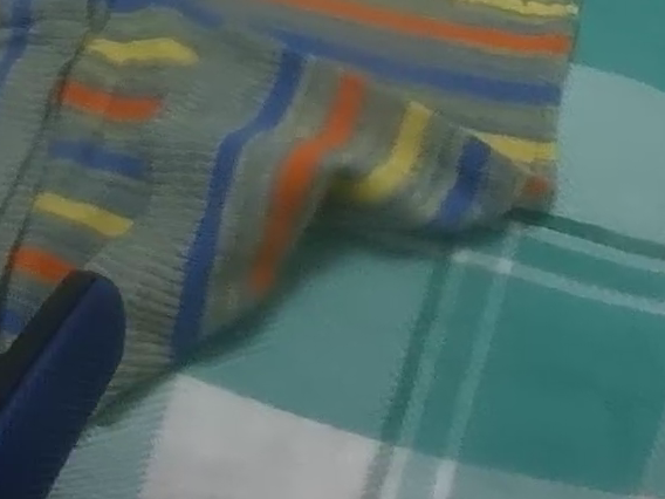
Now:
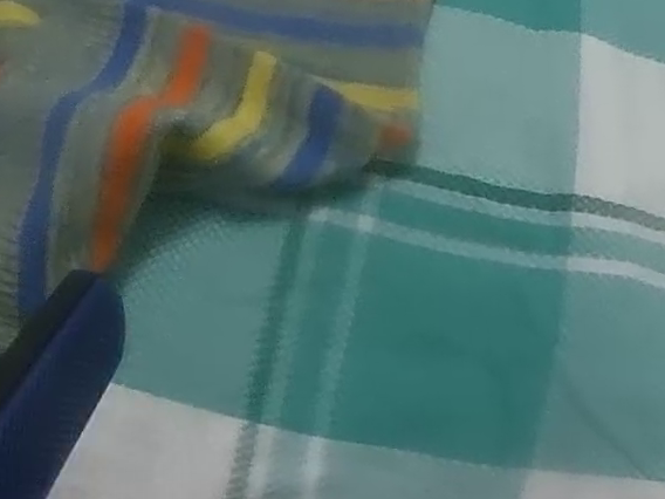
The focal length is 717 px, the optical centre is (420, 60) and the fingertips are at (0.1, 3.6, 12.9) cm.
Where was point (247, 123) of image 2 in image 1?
[401, 168]
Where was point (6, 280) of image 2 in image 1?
[167, 302]
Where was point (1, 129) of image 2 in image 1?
[161, 160]
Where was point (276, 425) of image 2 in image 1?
[410, 448]
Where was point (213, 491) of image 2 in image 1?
out of view
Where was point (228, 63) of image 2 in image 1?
[383, 111]
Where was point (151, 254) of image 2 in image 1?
[302, 284]
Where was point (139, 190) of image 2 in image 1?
[299, 225]
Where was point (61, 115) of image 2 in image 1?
[229, 152]
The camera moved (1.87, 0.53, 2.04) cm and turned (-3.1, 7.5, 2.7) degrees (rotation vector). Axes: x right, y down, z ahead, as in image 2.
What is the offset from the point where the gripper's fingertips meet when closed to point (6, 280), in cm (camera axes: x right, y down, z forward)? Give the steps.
Same point in image 1: (167, 302)
Lens distortion: too large to triangulate
Depth by eye ~ 17.9 cm
Right of the camera ~ -12.2 cm
Down from the camera ~ 6.5 cm
Offset = (right, down, depth) - fingertips = (-12.2, 6.5, 17.9) - (0.1, 3.6, 12.9) = (-12.3, 2.9, 5.0) cm
Is that point where the fingertips would close? no
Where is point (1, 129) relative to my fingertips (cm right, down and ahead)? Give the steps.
Same point in image 1: (161, 160)
Lens distortion: too large to triangulate
Depth by eye ~ 20.1 cm
Right of the camera ~ -13.4 cm
Down from the camera ~ 2.2 cm
Offset = (right, down, depth) - fingertips = (-13.4, 2.2, 20.1) - (0.1, 3.6, 12.9) = (-13.5, -1.4, 7.2) cm
Is that point where the fingertips would close? no
